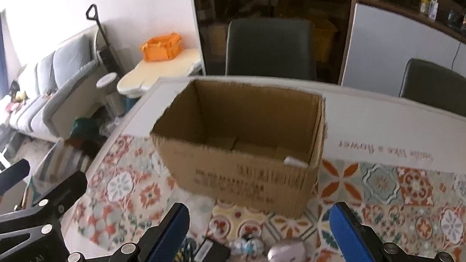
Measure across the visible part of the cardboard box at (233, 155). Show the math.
Real size ≈ 19.8 cm
Edges: (224, 200), (249, 85)
Size in the image = √((249 - 224)² + (200 - 85)²) = 118 px
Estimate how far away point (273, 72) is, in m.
0.89
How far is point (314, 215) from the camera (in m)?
0.35
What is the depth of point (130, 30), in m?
1.40
